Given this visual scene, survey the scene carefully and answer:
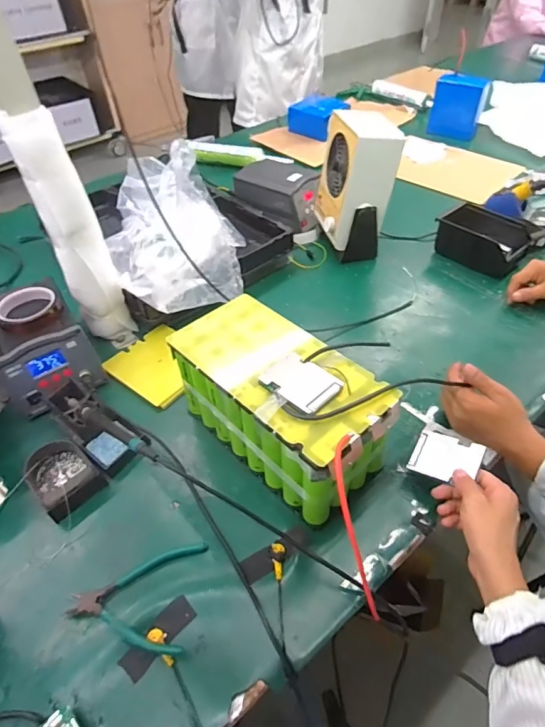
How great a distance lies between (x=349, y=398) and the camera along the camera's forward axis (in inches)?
19.53

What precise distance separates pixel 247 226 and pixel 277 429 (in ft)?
2.036

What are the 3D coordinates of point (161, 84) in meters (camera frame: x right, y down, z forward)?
(-0.491, -1.236, 2.028)

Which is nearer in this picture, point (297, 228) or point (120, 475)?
point (120, 475)

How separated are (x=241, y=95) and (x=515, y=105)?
924 mm

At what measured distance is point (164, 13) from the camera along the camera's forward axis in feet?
6.066

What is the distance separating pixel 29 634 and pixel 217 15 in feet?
6.763

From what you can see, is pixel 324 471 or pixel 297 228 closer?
pixel 324 471

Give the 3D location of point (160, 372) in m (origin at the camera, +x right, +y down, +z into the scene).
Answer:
(-0.177, 0.015, 0.717)

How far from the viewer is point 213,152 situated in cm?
123.6

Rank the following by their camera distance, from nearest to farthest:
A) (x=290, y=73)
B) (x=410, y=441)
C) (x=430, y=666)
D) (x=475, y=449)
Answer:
1. (x=475, y=449)
2. (x=410, y=441)
3. (x=430, y=666)
4. (x=290, y=73)

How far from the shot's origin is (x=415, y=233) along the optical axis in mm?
993

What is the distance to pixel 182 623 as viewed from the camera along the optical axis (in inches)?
18.82

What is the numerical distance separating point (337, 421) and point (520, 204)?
0.819 metres

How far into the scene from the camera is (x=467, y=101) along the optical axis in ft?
4.234

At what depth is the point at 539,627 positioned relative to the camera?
37.0 centimetres

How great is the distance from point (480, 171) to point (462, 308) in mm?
586

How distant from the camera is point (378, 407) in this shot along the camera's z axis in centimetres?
48.3

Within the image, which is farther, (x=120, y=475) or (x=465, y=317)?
(x=465, y=317)

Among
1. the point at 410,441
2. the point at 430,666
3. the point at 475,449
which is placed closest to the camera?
the point at 475,449

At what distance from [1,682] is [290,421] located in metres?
0.394

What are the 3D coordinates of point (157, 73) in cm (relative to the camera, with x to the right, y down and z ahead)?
(-50.0, -127.1, 200.1)

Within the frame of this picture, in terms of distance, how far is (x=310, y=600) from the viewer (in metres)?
0.475
